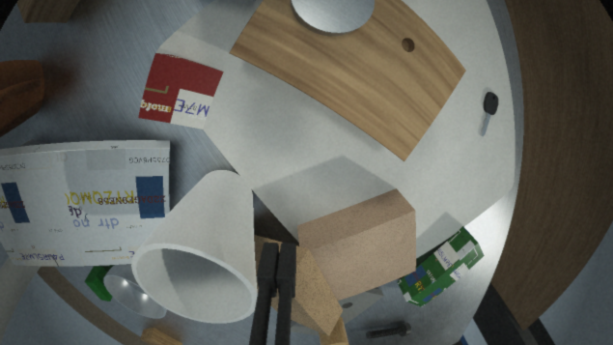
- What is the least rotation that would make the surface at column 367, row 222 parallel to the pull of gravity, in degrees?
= 0
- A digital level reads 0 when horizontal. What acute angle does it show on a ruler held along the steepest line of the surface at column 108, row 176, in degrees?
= 26
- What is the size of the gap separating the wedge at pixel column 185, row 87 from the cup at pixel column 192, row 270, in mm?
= 34
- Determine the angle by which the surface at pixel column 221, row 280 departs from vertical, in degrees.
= 7
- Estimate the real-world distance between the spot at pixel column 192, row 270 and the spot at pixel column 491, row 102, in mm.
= 302
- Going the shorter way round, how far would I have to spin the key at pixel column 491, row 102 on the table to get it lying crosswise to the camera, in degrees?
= 80
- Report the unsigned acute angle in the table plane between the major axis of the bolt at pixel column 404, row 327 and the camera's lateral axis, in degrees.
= 15
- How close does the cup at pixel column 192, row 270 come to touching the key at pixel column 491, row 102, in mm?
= 229
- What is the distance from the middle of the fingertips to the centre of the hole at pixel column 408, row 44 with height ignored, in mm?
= 118
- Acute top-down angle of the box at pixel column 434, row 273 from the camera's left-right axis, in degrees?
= 49
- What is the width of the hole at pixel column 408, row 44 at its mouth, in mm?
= 9
